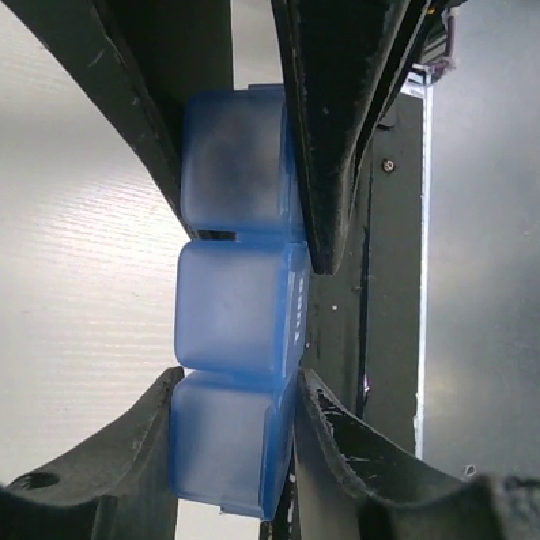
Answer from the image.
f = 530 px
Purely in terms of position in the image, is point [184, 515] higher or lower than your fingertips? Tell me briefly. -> Point [184, 515] is lower in the image.
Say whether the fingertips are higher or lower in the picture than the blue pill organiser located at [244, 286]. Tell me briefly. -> The fingertips are lower in the picture.
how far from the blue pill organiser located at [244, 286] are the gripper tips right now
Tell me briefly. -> 52 mm away.
